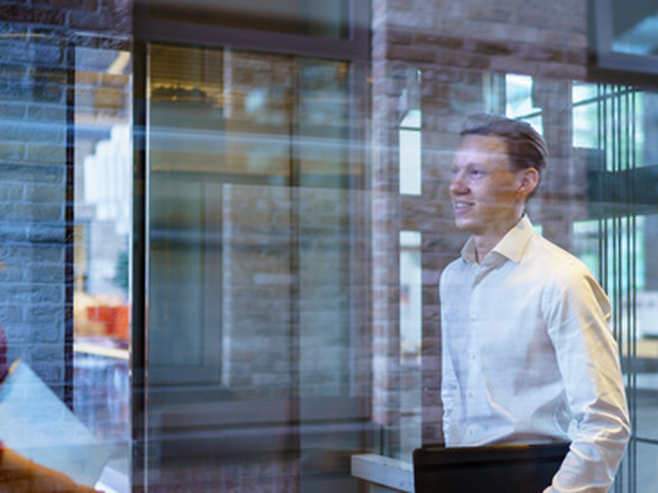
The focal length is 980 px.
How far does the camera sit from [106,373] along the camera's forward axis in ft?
6.85

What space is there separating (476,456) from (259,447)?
2.15ft

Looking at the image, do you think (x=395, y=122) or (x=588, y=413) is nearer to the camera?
(x=588, y=413)

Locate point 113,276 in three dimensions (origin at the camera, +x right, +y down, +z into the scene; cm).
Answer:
(-46, 7, 210)

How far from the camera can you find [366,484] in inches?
92.1

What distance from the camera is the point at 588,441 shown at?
1827mm

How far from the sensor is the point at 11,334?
1.97m

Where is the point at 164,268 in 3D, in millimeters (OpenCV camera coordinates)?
(-368, 48, 2188)

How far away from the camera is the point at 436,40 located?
2503mm

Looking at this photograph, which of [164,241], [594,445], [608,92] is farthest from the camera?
[608,92]

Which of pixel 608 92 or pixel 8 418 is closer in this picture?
pixel 8 418

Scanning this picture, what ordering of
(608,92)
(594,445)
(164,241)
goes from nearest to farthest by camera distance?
(594,445), (164,241), (608,92)

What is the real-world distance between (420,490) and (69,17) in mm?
1211

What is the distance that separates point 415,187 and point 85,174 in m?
0.83

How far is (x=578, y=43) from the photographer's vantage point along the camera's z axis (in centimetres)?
264

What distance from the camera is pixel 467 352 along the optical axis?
2305mm

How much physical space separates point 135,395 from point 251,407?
0.31m

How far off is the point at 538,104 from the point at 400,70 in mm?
389

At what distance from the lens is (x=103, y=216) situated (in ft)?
6.85

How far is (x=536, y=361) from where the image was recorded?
6.42 ft

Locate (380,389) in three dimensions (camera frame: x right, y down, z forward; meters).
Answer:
(0.13, 0.36, 2.43)

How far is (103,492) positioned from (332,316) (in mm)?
683
